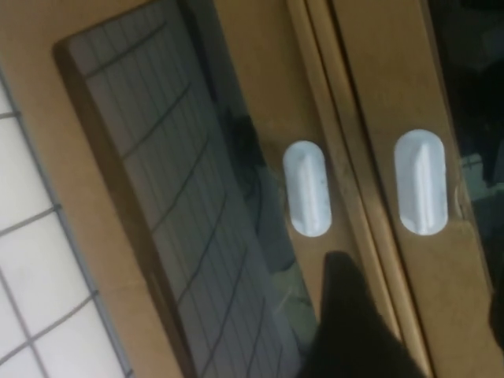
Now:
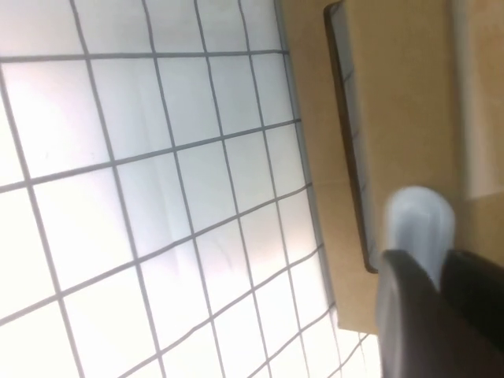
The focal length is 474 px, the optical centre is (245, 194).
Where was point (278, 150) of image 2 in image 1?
[32, 260]
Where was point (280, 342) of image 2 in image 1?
out of view
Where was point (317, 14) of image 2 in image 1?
[44, 57]
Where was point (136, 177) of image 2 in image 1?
out of view
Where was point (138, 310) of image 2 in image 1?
out of view
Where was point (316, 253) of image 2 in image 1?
out of view
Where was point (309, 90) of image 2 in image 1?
[62, 165]
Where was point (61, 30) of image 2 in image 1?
out of view
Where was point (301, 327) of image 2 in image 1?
out of view
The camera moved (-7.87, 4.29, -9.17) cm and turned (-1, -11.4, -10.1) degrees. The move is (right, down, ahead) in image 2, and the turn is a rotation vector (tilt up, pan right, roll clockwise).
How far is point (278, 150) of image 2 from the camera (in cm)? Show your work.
Match in image 1: (32, 260)
Lens distortion: small
With the camera's turn undone = (32, 260) rotated by (1, 11.4, 10.1) degrees = (130, 220)
Disparity in x = 130 - 278 = -148 px
Pixels from centre = 130 - 245 = -115 px
Depth = (focal length * move right - pixels from centre * move ahead) / disparity = (474 * (-7.87) - (-115) * (-9.17)) / (-148) = (-3730.38 - 1054.55) / (-148) = -4784.93 / (-148) = 32.3 cm
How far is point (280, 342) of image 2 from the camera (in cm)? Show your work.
Match in image 1: out of view, so can't triangulate
Depth by eye: about 31.5 cm
